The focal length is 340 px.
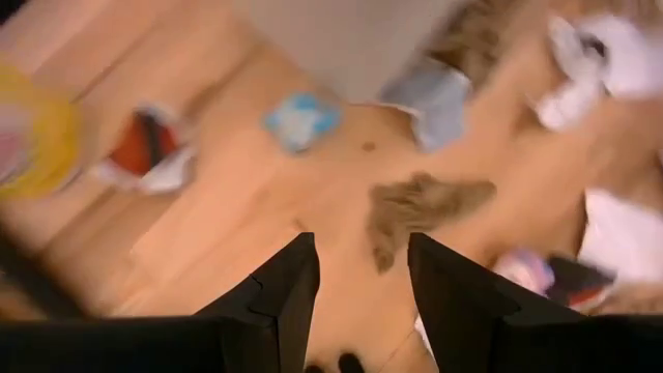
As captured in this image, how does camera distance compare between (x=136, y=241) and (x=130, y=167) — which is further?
(x=136, y=241)

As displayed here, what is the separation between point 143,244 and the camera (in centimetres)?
29.1

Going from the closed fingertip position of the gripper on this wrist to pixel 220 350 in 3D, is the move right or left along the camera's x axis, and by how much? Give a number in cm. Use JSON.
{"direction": "left", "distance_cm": 2.2}

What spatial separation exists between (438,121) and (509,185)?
0.09 m

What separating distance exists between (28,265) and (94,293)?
0.186 ft

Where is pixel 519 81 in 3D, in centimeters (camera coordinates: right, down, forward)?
(17.5, -10.3, 31.4)

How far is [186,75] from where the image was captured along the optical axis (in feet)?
0.99

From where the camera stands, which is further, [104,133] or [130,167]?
[104,133]

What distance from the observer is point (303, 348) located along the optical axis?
8.6 centimetres

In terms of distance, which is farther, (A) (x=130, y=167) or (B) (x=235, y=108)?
(B) (x=235, y=108)

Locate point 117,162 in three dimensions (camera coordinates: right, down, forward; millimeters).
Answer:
(-158, -21, 243)

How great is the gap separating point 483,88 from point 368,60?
11.1cm

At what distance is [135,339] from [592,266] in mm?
329

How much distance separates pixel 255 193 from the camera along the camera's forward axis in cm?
29.8

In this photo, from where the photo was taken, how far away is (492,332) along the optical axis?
2.38 inches

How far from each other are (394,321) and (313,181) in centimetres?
14.3

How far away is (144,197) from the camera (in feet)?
0.96

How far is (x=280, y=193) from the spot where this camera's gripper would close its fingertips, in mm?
199

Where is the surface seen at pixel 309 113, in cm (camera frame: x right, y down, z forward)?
(-2.0, -6.2, 27.1)

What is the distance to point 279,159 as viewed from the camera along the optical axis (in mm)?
301

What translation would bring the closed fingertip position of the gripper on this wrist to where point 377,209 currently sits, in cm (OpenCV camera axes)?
(2.8, -0.2, 18.9)

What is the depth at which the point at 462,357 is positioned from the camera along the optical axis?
7.1 centimetres

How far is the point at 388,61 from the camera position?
306 millimetres

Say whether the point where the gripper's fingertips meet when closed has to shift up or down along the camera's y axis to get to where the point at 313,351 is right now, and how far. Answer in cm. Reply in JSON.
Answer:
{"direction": "down", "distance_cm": 12.3}

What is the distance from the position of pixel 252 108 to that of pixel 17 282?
24.1 centimetres
